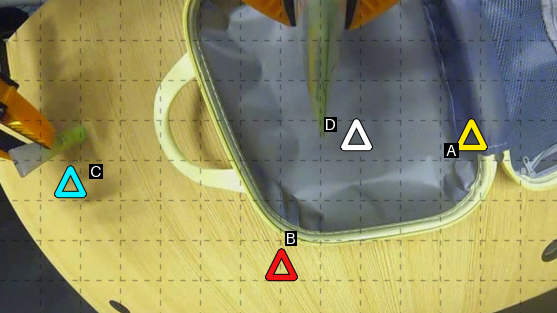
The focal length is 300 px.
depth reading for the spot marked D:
29.2 cm
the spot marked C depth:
40.4 cm
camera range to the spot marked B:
39.0 cm
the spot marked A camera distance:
22.1 cm
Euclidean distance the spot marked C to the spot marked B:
36.8 cm
